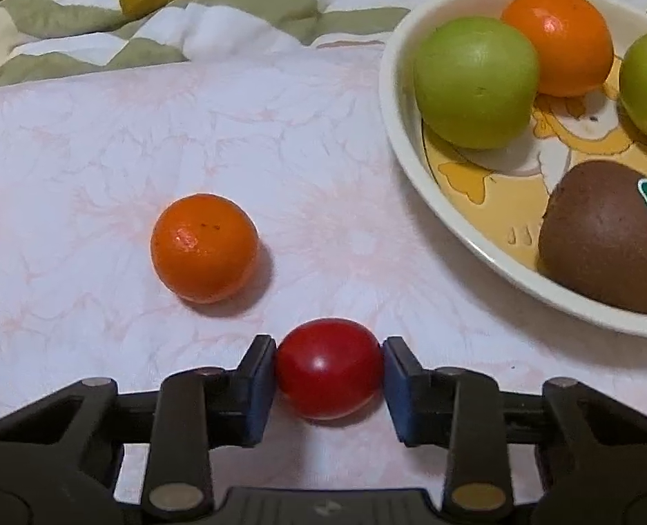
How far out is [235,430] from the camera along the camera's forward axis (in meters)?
0.099

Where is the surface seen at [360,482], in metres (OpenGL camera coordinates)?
(0.011, -0.069, -0.151)

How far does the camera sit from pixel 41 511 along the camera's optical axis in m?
0.051

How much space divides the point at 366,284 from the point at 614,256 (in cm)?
8.7

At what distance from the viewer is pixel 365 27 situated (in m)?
0.546

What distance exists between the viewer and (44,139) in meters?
0.227

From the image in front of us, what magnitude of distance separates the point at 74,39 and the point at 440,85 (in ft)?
1.848

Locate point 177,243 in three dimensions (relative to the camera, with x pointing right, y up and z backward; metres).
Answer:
(-0.047, 0.006, -0.163)

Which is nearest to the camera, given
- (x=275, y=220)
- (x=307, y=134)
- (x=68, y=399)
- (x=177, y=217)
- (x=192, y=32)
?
(x=68, y=399)

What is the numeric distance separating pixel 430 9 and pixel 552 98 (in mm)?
73

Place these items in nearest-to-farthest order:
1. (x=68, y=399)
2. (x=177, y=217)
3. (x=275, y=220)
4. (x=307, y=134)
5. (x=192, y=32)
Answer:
(x=68, y=399)
(x=177, y=217)
(x=275, y=220)
(x=307, y=134)
(x=192, y=32)

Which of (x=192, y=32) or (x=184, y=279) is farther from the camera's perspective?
(x=192, y=32)

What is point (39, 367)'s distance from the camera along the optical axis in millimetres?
171

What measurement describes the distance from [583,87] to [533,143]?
0.038 metres

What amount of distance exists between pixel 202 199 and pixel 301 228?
43 mm

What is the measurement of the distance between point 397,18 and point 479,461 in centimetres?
58.5

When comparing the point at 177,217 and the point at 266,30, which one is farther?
the point at 266,30

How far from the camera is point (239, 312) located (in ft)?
0.595

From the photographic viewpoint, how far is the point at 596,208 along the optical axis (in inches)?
5.77

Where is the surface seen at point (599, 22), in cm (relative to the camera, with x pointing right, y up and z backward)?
(12.8, 10.8, -19.4)

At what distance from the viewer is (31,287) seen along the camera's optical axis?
7.37 inches

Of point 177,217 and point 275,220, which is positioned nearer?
point 177,217

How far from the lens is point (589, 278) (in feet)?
0.488
